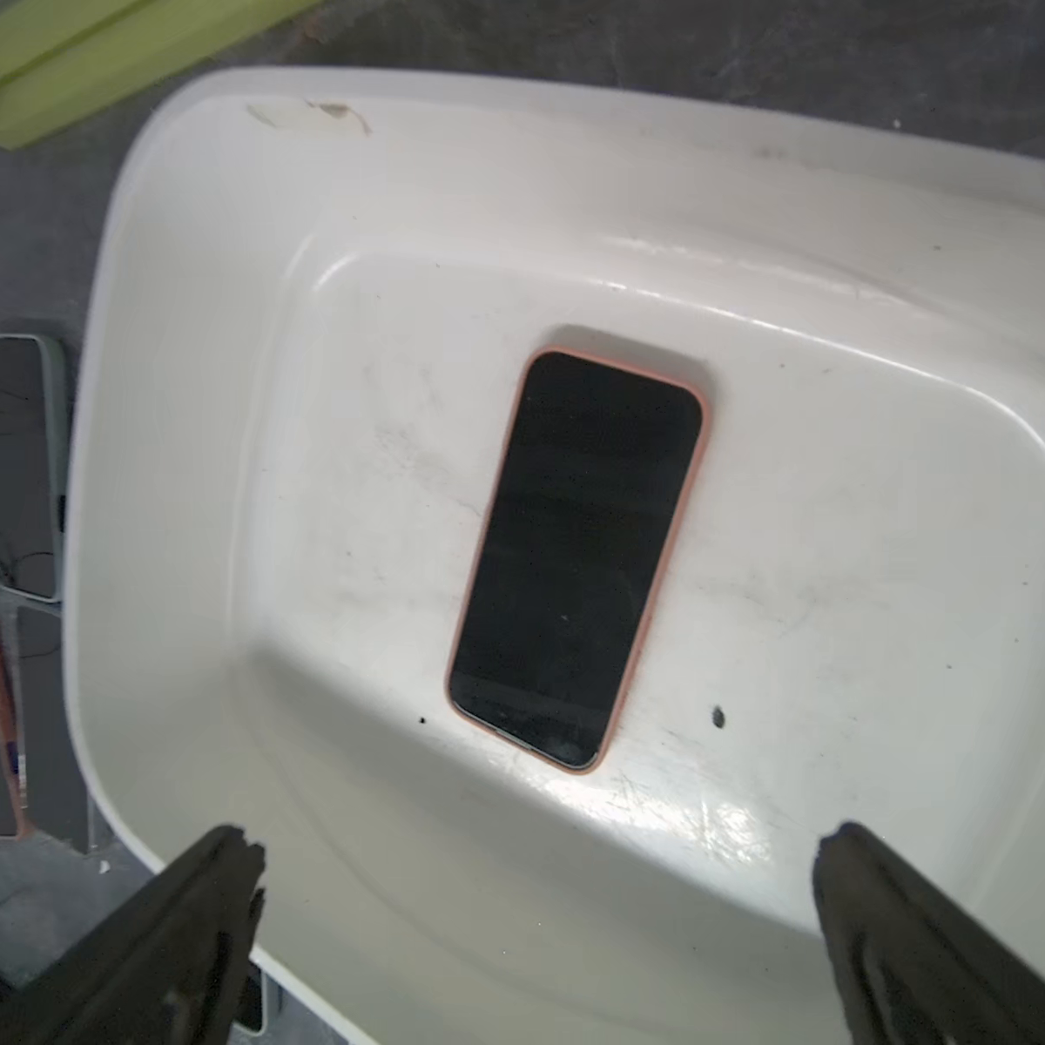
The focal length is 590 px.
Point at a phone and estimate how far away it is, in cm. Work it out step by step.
Pixel: (603, 448)
Endpoints: (510, 740), (627, 365)
Span in pixels = √((627 − 510)² + (740 − 365)²) = 393 px
Physical span ≈ 14.9 cm
Distance from the camera = focal length × physical span ÷ span in pixels = 590 × 14.9 ÷ 393 = 22.4 cm
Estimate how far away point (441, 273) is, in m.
0.24
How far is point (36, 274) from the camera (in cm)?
35.0
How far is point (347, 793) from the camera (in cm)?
28.5
